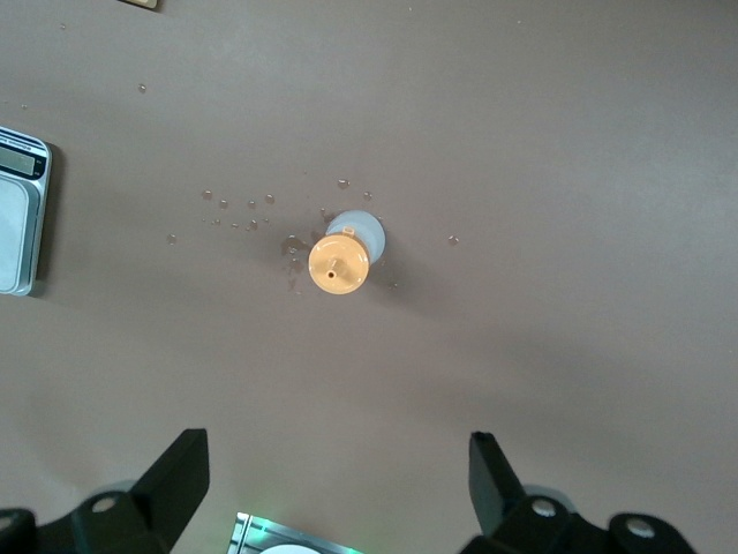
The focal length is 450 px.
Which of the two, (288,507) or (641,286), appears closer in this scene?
(641,286)

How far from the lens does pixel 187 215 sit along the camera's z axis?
55.5 cm

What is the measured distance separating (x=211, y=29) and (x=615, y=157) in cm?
48.1

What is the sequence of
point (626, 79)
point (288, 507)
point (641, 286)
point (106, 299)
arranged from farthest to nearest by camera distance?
1. point (288, 507)
2. point (106, 299)
3. point (641, 286)
4. point (626, 79)

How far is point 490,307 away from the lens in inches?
21.59

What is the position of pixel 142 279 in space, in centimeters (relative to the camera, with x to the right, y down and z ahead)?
(-29.9, 0.1, 57.9)

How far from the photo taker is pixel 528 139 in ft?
1.652

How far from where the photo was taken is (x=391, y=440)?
59.8 cm

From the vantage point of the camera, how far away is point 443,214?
52.9 cm

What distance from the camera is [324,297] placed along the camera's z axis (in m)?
0.563

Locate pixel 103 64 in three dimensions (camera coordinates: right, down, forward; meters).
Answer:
(-0.319, -0.255, 0.524)

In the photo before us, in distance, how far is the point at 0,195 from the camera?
532 mm

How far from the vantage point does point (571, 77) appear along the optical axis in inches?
19.16

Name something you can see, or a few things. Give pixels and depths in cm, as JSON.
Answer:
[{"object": "bottle", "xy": [345, 256], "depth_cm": 38.4}]

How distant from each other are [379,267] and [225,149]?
234 mm

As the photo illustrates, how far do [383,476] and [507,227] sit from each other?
1.217 ft

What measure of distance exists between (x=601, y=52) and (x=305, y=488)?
658 mm

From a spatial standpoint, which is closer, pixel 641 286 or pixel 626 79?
pixel 626 79
